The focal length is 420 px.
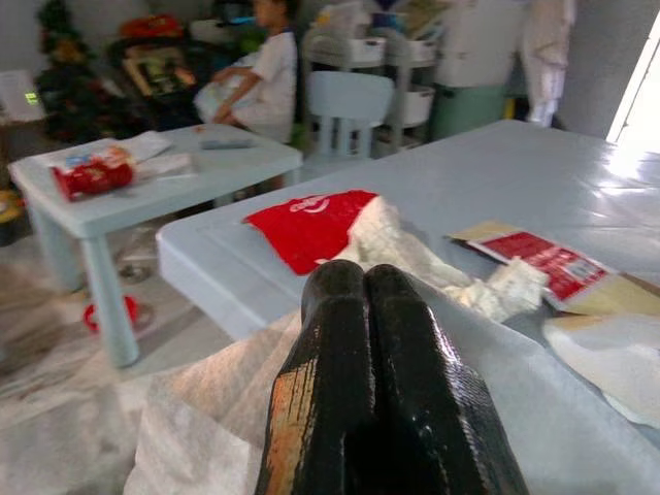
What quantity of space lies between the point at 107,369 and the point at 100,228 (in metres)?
0.420

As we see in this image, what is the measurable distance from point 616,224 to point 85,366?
1.234 metres

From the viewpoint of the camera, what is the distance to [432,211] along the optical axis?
0.455 metres

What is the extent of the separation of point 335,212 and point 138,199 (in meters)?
0.805

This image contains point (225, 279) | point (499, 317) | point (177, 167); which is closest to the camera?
point (499, 317)

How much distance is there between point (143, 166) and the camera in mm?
1155

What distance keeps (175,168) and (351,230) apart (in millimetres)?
945

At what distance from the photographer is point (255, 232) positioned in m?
0.386

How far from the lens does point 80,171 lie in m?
0.976

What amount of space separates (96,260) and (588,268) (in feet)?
3.255

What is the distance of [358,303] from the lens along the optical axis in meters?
0.074

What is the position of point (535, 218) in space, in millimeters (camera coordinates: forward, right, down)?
(462, 222, -30)

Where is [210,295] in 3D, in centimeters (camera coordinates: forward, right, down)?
(32.3, -9.5, 3.9)

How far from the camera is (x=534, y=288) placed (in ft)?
0.935

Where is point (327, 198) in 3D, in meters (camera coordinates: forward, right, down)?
(0.381, -0.006, -0.042)

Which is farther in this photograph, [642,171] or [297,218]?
[642,171]

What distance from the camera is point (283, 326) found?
0.119 metres

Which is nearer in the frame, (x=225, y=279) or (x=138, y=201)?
(x=225, y=279)

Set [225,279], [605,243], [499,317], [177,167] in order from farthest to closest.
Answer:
1. [177,167]
2. [605,243]
3. [225,279]
4. [499,317]

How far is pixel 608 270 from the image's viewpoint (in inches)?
13.90

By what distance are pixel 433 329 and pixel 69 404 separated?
1.219 meters

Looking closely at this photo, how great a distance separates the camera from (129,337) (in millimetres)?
1103

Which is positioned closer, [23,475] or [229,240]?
[229,240]
